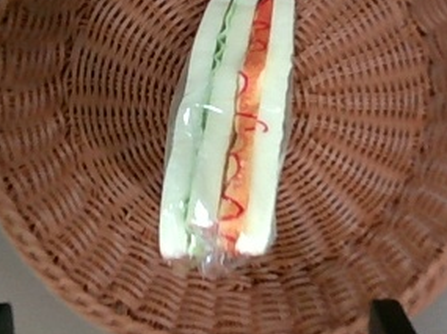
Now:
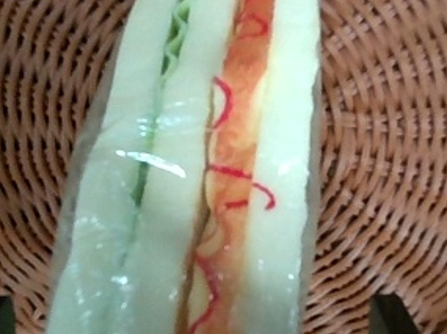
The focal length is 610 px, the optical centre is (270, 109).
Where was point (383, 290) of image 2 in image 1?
[336, 202]
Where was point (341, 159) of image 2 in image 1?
[309, 121]
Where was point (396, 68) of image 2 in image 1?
[340, 69]
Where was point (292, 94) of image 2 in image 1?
[277, 79]
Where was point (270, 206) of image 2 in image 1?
[265, 130]
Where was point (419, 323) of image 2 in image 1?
[358, 225]
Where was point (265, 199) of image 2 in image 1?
[263, 127]
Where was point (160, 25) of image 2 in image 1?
[211, 45]
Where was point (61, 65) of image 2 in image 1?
[149, 66]
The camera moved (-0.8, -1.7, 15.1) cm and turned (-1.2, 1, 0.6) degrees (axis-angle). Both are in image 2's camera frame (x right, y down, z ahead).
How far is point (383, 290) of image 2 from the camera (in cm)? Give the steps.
Same point in image 1: (336, 202)
Lens distortion: small
Without the rotation = (336, 202) rotated by (1.2, -1, -0.6) degrees = (326, 188)
Shift in y = 188 - 290 = -102 px
Pixels from centre = 188 - 109 = 79 px
Depth = (focal length * move down - pixels from centre * move ahead) / shift = (610 * (-1.7) - 79 * 15.1) / (-102) = (-1037 - 1192.9) / (-102) = -2229.9 / (-102) = 21.9 cm
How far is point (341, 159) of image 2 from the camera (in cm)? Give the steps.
Same point in image 1: (309, 121)
Lens distortion: small
Without the rotation = (309, 121) rotated by (1.2, -1, -0.6) degrees = (298, 108)
Shift in y = 108 - 159 = -51 px
Pixels from centre = 108 - 109 = -1 px
Depth = (focal length * move down - pixels from centre * move ahead) / shift = (610 * (-1.7) - (-1) * 15.1) / (-51) = (-1037 - (-15.1)) / (-51) = -1021.9 / (-51) = 20.0 cm
